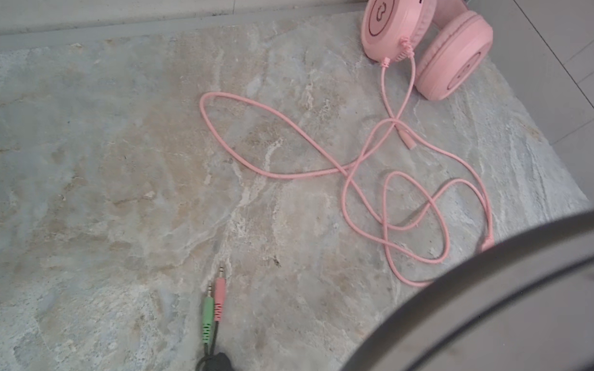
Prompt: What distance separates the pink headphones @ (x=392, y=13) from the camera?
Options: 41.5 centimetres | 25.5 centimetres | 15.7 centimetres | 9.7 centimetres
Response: 41.5 centimetres

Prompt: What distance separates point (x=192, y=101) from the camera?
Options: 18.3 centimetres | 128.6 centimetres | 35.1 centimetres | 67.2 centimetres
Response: 35.1 centimetres

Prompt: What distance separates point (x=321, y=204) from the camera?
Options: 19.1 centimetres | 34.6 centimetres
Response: 34.6 centimetres

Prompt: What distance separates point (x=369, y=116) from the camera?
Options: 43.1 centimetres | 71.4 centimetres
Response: 43.1 centimetres

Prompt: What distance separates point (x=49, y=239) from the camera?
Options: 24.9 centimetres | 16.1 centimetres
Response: 24.9 centimetres

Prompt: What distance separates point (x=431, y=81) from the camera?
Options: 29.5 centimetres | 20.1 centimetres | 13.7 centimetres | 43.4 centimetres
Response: 43.4 centimetres

